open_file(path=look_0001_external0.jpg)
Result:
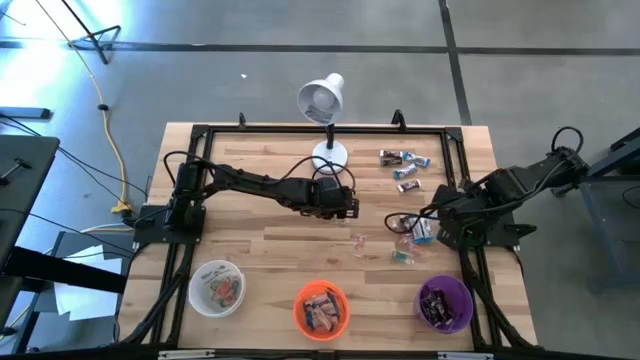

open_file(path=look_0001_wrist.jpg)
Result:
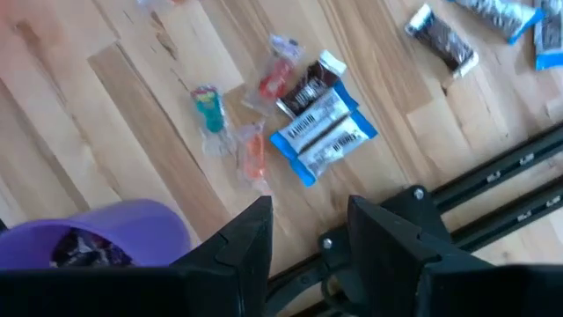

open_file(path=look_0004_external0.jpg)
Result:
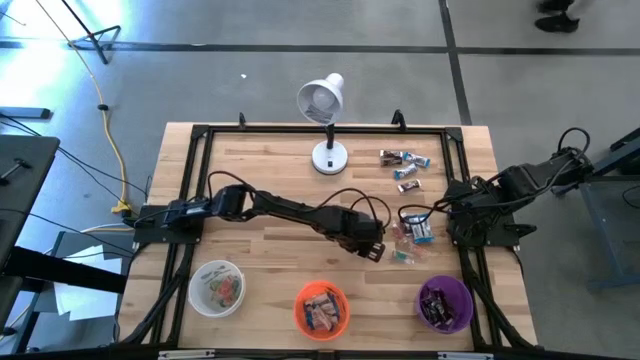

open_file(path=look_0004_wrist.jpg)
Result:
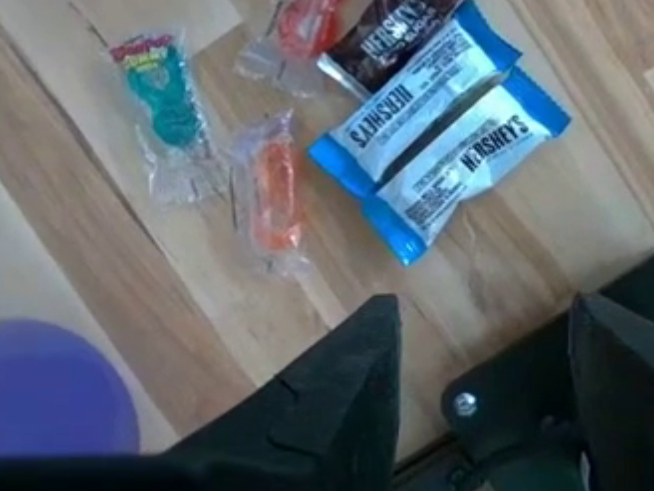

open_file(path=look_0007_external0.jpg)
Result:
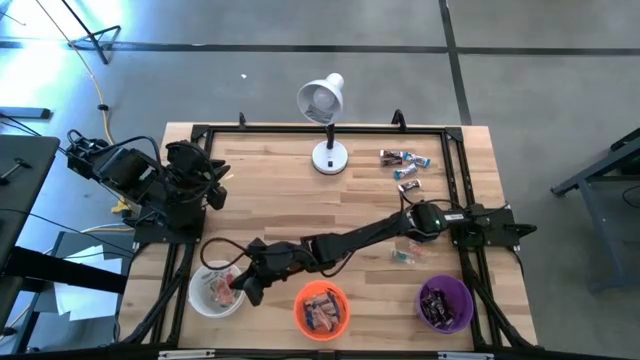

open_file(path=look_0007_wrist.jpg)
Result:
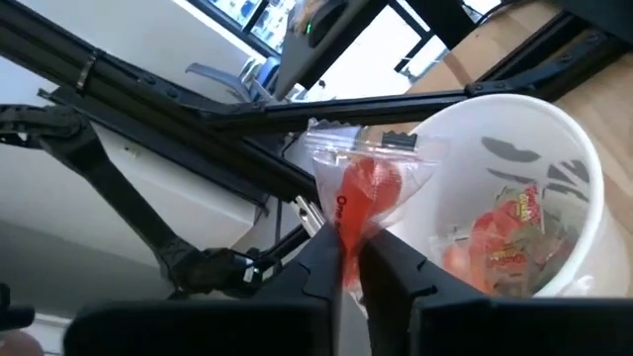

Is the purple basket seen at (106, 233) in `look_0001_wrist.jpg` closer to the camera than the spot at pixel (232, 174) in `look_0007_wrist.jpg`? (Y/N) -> Y.
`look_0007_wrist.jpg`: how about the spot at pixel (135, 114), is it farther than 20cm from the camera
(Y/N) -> Y.
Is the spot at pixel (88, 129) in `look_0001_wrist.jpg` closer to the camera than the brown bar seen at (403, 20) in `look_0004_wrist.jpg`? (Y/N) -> N.
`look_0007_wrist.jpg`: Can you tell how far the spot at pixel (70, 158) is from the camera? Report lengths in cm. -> 43.0cm.
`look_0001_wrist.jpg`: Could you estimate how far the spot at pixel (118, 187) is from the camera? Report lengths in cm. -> 31.3cm.
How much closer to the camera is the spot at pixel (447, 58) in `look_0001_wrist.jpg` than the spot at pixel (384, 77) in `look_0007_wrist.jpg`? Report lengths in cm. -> 189.9cm.
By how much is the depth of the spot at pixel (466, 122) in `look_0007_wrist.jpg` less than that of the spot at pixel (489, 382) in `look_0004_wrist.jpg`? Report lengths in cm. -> 3.7cm.
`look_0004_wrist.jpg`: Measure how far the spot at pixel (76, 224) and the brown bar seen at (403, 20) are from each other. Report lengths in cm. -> 17.2cm.
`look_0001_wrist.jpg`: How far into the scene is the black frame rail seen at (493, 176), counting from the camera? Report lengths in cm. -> 29.4cm.
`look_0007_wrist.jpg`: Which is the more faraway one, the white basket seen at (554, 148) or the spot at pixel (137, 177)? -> The spot at pixel (137, 177).
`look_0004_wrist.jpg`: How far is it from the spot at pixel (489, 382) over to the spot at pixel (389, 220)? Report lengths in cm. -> 7.8cm.
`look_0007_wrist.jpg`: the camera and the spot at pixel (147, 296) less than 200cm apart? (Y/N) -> N.
